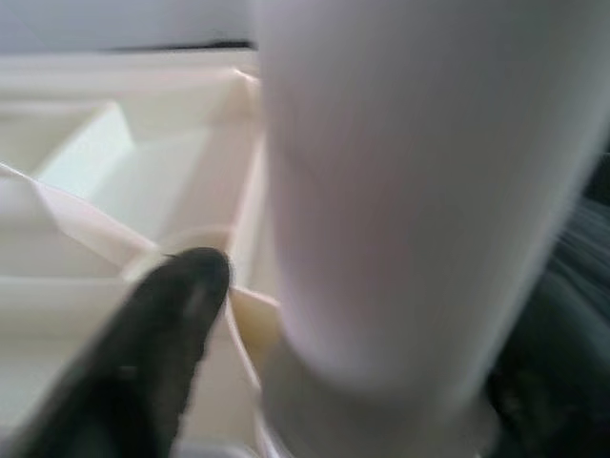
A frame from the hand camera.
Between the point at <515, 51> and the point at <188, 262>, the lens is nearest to the point at <515, 51>.
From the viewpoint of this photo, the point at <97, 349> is 2.4 inches away.
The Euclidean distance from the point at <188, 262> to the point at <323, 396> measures 1.5 inches.
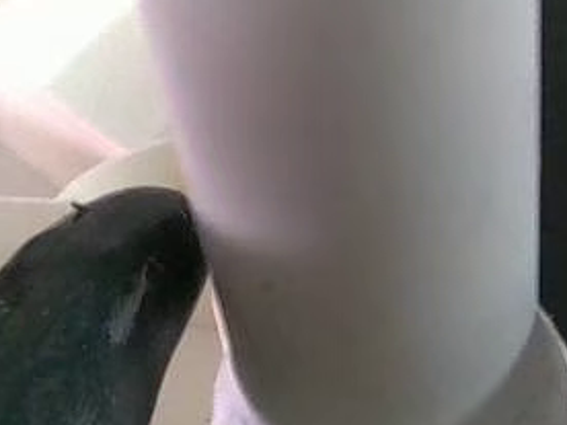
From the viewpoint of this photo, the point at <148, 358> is 3.2 inches away.
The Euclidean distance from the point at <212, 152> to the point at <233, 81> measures 0.4 inches.
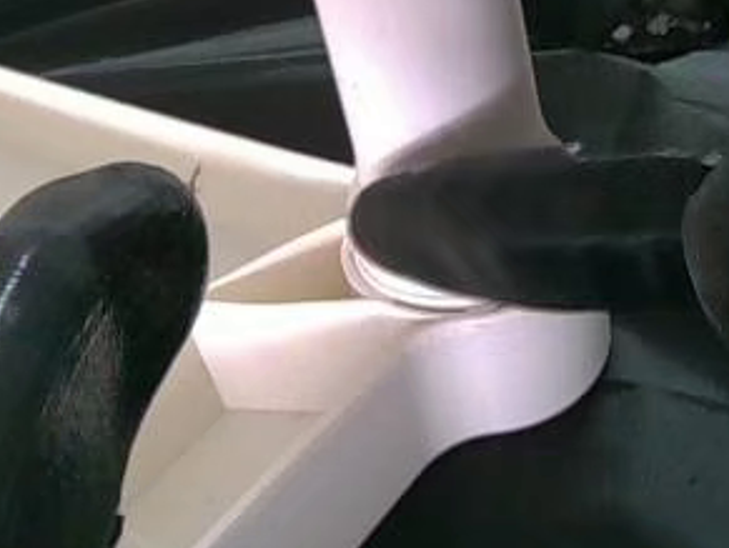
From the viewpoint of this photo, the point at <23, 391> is 2.6 inches away.
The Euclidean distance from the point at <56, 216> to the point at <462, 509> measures 5.6 inches.
